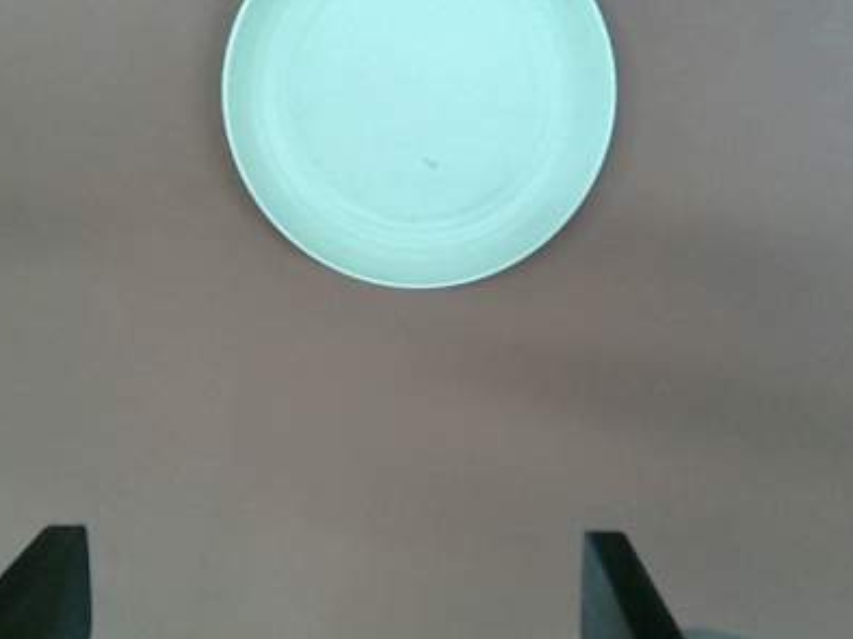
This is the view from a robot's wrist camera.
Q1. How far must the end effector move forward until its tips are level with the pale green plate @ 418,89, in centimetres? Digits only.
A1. 35.1

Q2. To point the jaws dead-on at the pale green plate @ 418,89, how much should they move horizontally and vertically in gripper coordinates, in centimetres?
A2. 2.6 right, 11.1 up

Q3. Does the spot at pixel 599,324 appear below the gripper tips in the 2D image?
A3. no

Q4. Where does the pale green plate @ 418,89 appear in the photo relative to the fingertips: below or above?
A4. above

